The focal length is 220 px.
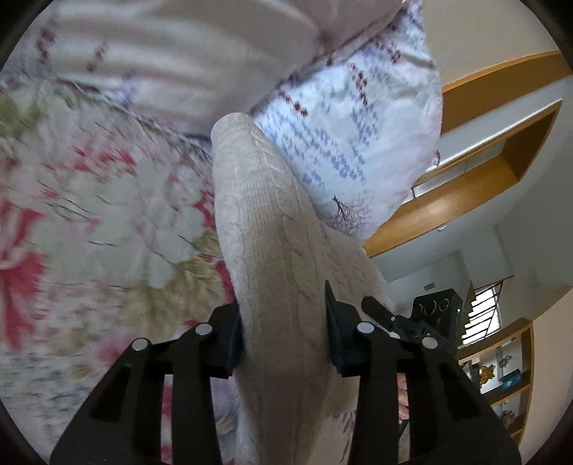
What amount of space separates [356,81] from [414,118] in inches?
5.86

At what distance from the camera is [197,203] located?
178 millimetres

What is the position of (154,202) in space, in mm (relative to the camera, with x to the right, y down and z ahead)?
(-94, -23, 138)

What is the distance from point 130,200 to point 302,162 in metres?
0.183

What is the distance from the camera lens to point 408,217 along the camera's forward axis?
149.4 cm

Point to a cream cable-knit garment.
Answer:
[265,229]

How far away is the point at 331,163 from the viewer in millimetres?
258

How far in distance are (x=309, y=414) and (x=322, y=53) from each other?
11.79 inches

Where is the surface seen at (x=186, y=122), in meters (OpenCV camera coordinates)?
(-0.091, -0.103, 0.171)

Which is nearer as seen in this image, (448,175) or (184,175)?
(184,175)

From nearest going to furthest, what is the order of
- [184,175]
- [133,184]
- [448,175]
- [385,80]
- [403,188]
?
1. [133,184]
2. [184,175]
3. [385,80]
4. [403,188]
5. [448,175]

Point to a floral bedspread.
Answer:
(90, 200)

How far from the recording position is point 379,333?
73 millimetres

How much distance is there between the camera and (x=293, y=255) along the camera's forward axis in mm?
96

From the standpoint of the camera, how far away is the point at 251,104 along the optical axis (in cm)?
19.8

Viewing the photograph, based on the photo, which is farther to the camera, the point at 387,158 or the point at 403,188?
the point at 403,188

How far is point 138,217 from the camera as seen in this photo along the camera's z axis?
121 millimetres

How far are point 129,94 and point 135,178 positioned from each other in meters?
0.074

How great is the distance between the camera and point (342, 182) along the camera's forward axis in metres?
0.286
